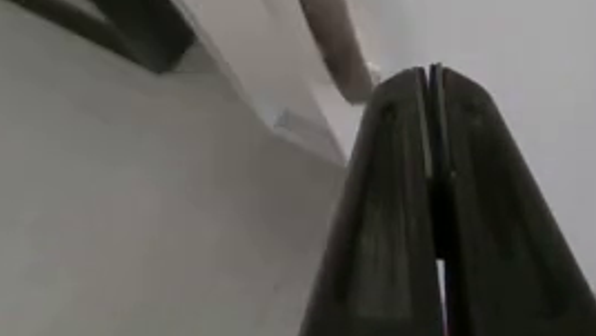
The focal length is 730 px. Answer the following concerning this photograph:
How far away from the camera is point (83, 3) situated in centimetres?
93.0

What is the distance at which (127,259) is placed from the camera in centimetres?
97.2

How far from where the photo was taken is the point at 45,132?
1.067m

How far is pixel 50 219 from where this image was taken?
40.29 inches

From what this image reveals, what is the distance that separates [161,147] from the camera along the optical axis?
1.008m

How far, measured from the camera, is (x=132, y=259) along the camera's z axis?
97.1 cm
